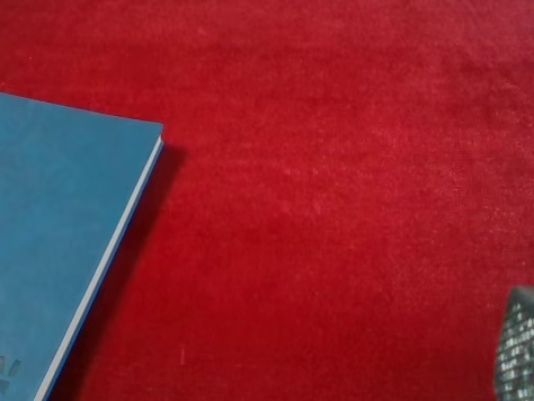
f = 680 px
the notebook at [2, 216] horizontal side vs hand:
left
